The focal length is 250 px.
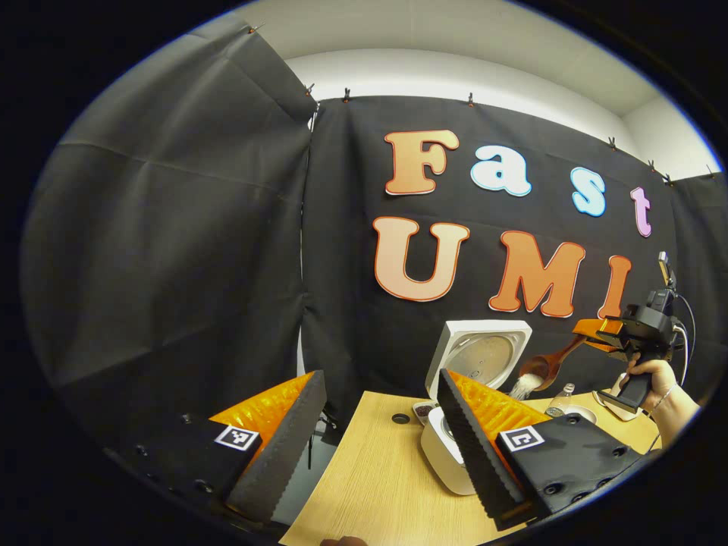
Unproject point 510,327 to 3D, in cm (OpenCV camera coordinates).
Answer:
(31.3, 13.4, 44.1)

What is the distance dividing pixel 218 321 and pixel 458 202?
843 mm

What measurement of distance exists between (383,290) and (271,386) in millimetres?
571

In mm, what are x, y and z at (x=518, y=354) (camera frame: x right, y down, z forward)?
(367, 223, 467)

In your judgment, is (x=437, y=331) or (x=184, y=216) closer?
(x=184, y=216)

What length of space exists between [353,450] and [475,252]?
778 mm

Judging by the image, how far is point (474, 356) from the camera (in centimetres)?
45.7

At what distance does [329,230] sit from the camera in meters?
0.906

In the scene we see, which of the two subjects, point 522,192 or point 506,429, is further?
point 522,192

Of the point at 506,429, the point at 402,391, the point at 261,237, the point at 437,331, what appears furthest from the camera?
the point at 402,391

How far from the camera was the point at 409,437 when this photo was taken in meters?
0.532

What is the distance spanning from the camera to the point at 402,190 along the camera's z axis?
81.6 cm

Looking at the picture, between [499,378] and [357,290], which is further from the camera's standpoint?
[357,290]

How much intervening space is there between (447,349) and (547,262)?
575 millimetres

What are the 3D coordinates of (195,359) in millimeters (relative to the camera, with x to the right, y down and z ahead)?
(-403, 226, 439)

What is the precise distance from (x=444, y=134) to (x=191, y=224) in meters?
0.903

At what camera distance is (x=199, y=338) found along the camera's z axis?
1.506ft

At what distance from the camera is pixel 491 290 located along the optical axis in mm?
736

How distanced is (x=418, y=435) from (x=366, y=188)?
96.0cm

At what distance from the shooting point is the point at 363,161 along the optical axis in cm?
85.6

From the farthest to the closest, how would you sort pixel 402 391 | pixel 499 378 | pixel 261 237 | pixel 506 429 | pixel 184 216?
1. pixel 402 391
2. pixel 261 237
3. pixel 499 378
4. pixel 184 216
5. pixel 506 429

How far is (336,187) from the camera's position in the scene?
887 mm

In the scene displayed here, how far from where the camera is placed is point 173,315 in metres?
0.389
